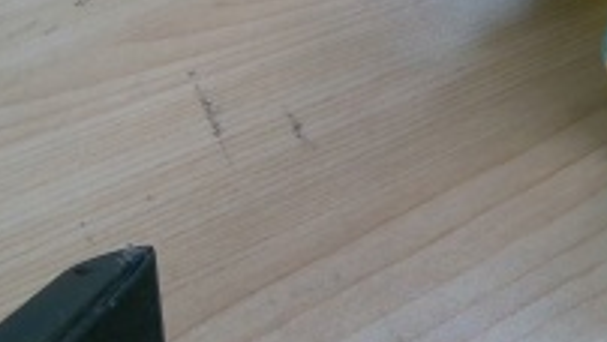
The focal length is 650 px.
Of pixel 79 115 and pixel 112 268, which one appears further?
pixel 79 115

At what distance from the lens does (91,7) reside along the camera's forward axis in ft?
0.787

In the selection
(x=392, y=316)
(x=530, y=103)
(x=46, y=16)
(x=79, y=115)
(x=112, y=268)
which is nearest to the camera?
(x=112, y=268)

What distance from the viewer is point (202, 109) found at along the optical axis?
7.96 inches

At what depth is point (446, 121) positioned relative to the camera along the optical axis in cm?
18.3

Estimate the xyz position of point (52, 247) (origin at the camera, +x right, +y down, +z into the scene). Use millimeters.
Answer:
(-67, 21, 181)

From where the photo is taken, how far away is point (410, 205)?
0.554 feet

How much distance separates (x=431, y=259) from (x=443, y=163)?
0.098 feet

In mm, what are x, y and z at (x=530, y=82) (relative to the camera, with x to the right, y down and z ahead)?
(66, -26, 186)

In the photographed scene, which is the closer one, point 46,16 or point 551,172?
point 551,172

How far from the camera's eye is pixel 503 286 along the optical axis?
0.493 feet

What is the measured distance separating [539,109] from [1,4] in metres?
0.189

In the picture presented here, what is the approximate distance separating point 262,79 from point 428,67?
0.050 m

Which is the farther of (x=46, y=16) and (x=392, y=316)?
(x=46, y=16)

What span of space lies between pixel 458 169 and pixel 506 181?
0.013 meters

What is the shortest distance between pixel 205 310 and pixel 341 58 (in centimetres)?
8.9

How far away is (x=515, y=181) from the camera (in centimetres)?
16.7

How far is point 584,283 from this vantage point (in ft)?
0.482

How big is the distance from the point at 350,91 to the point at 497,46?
0.047 meters

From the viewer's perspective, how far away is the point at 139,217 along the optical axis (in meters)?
0.182

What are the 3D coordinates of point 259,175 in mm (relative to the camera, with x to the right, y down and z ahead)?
(-11, 2, 184)

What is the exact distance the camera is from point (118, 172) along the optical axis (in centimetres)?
19.3

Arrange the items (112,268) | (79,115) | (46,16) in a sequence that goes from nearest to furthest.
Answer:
(112,268) → (79,115) → (46,16)
